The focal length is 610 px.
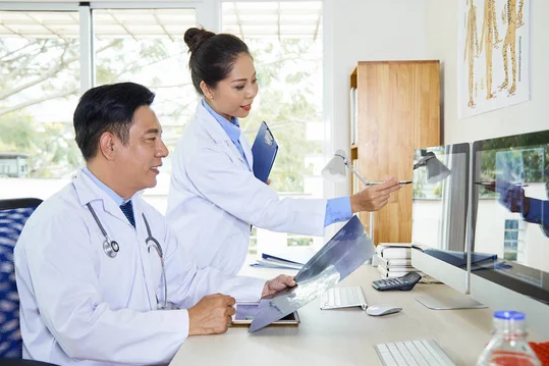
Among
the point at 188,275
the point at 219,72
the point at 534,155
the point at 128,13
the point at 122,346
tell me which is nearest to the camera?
the point at 534,155

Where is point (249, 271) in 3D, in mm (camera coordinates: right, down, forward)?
(-98, 341, 2331)

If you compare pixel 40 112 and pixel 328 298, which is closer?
pixel 328 298

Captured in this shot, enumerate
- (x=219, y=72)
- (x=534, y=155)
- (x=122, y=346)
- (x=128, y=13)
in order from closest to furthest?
1. (x=534, y=155)
2. (x=122, y=346)
3. (x=219, y=72)
4. (x=128, y=13)

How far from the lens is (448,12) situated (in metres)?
3.11

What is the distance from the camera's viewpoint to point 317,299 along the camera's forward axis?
1782 mm

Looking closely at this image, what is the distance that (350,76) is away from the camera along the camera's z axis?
3621mm

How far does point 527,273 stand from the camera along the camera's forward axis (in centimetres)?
114

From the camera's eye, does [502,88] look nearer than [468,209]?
No

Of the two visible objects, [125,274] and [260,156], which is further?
[260,156]

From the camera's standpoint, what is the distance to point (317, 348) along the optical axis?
4.16 feet

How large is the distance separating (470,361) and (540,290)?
0.19 meters

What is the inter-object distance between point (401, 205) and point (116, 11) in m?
2.36

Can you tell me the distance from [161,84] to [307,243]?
1.46 m

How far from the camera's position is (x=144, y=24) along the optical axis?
406 centimetres

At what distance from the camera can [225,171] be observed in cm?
192

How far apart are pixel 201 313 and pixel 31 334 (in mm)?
387

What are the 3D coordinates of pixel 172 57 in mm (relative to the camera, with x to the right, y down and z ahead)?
(-686, -844, 4089)

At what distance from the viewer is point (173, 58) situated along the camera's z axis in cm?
409

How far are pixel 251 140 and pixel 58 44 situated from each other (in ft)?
4.74

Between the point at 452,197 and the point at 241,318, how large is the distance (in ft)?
2.06

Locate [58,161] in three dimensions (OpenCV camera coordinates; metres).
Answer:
(-1.46, -0.14, 4.11)

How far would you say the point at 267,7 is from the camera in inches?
159
